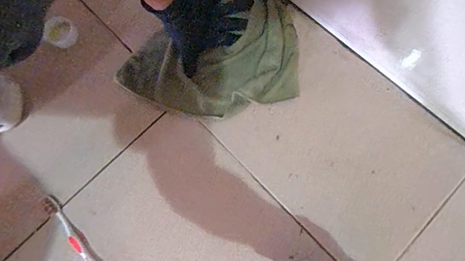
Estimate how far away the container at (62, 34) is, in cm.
54.3
